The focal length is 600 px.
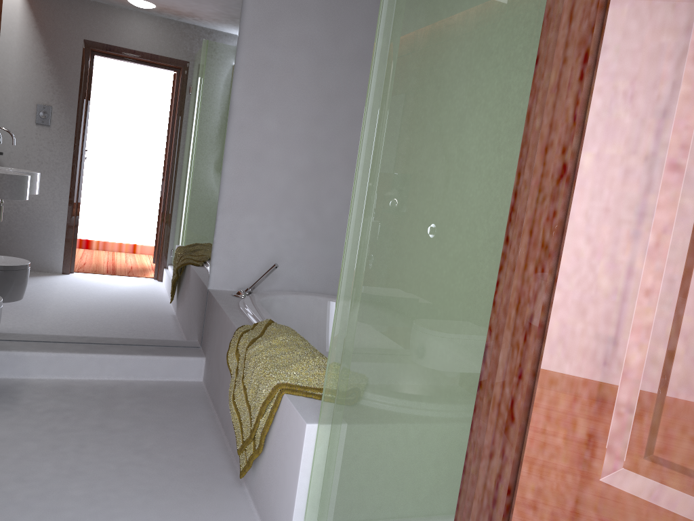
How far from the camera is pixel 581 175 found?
0.64m

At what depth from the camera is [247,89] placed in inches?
124

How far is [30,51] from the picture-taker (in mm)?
2744

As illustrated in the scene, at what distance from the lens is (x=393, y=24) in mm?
1478

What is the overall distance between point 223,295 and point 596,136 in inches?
105

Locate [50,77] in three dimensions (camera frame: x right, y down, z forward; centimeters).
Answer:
(-138, -85, 279)

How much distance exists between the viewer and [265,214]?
10.8 ft

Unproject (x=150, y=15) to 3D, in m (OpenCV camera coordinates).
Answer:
(-0.95, -1.18, 2.90)

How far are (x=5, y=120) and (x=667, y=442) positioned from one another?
2981mm

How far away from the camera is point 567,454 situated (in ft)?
2.12

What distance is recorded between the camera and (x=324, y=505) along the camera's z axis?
160cm

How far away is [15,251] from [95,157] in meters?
0.58

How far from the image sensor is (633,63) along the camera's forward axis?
0.61 meters

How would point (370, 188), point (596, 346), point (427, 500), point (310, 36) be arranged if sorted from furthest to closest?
point (310, 36)
point (370, 188)
point (427, 500)
point (596, 346)

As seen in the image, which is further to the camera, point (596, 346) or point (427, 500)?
point (427, 500)

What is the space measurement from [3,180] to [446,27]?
2382 millimetres

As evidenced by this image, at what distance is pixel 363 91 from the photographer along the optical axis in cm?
338

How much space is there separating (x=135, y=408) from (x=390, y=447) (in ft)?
5.65

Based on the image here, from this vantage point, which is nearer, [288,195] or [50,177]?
[50,177]

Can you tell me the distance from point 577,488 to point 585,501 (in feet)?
0.05

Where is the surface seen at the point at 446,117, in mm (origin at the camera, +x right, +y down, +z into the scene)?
(199, -286, 1199)

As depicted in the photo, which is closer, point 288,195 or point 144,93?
point 144,93

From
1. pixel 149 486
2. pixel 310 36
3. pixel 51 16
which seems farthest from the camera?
pixel 310 36
